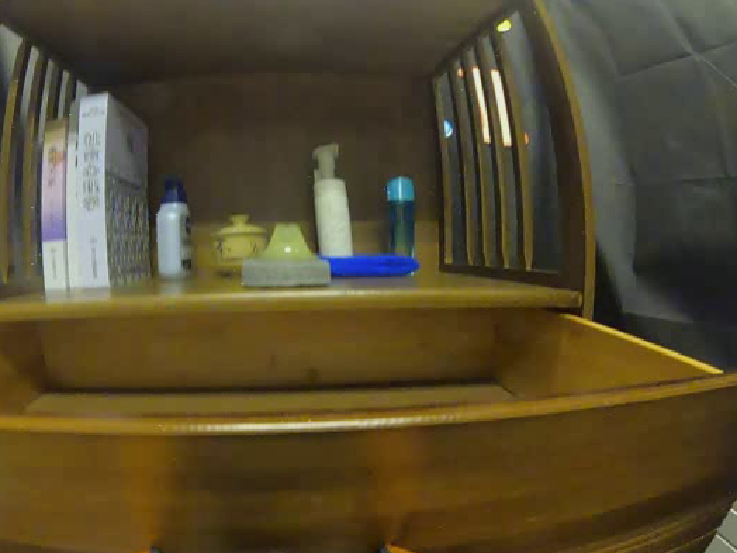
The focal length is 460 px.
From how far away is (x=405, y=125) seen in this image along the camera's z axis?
69.1cm

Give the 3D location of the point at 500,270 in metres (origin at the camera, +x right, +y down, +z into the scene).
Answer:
(0.152, -0.012, 0.518)

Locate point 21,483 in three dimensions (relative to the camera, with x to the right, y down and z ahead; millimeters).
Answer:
(-109, 72, 101)

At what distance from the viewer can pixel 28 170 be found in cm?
39.6

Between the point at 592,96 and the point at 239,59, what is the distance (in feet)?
3.153

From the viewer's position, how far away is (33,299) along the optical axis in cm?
33.5

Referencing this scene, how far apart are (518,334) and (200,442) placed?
366 millimetres

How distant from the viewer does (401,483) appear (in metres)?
0.128

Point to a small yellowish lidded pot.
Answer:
[238, 241]

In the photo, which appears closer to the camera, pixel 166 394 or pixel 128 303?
pixel 128 303

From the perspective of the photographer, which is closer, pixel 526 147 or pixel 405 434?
pixel 405 434

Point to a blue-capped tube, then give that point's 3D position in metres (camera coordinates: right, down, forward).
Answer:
[400, 214], at (0.043, -0.093, 0.597)

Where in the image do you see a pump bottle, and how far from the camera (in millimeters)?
[331,203], 583 millimeters

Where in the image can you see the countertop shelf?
(466,290)

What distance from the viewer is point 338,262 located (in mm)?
506

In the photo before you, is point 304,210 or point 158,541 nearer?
point 158,541

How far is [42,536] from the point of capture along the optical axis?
0.335ft

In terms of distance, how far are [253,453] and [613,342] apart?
26.7 cm

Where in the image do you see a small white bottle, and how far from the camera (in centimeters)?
(172,230), 49.5 centimeters

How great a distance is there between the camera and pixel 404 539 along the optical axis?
130 millimetres

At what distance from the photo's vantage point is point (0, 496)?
0.099 meters

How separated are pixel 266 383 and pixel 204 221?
1.059ft
